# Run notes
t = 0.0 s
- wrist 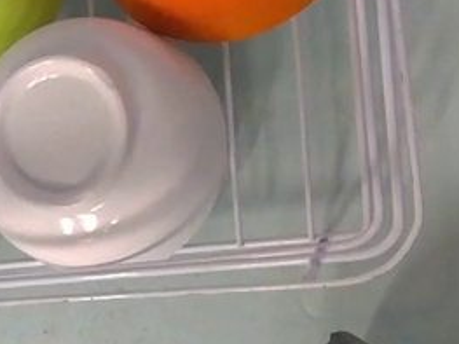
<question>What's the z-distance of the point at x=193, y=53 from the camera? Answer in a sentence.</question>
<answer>The point at x=193, y=53 is at a depth of 13.9 inches.</answer>
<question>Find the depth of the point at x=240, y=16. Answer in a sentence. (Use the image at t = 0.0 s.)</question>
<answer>Looking through the camera, the point at x=240, y=16 is about 12.2 inches away.</answer>
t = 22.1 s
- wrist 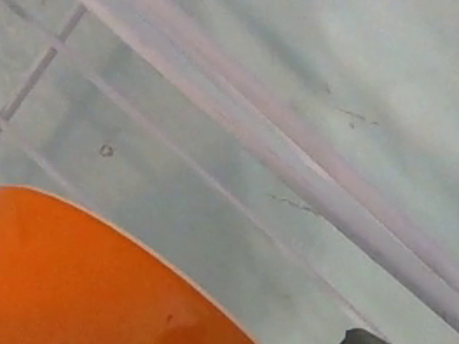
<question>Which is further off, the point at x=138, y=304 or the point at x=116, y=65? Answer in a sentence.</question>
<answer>From the camera's viewpoint, the farther of the point at x=138, y=304 and the point at x=116, y=65 is the point at x=116, y=65.</answer>
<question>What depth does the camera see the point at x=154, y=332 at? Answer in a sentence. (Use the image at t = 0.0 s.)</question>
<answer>Along the camera's viewing axis, the point at x=154, y=332 is 13.4 inches out.</answer>
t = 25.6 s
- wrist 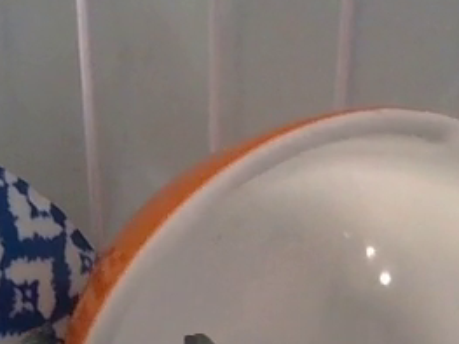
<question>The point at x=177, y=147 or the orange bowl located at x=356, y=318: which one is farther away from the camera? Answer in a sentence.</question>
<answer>Comparing the point at x=177, y=147 with the orange bowl located at x=356, y=318, the object at greater depth is the point at x=177, y=147.</answer>
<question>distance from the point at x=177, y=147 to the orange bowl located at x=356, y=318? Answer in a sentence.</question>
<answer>Taking depth into account, the point at x=177, y=147 and the orange bowl located at x=356, y=318 are 2.7 inches apart.</answer>
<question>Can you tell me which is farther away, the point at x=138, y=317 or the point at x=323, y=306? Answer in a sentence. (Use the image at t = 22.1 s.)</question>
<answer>Of the point at x=138, y=317 and the point at x=323, y=306, the one farther from the camera is the point at x=323, y=306.</answer>
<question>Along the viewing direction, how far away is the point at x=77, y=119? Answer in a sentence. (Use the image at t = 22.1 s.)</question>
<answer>Measured from the camera, the point at x=77, y=119 is 9.0 inches away.</answer>
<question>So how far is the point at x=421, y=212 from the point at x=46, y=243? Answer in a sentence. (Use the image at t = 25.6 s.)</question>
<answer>A straight line from the point at x=421, y=212 to the point at x=46, y=243 would be 3.2 inches long.</answer>
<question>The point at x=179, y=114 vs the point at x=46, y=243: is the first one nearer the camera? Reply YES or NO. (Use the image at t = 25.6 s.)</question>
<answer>NO</answer>
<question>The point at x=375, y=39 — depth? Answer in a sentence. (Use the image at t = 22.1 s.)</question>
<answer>The depth of the point at x=375, y=39 is 8.2 inches.</answer>
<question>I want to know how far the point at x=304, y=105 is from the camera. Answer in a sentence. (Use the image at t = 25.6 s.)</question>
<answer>The picture puts the point at x=304, y=105 at a depth of 8.3 inches.</answer>
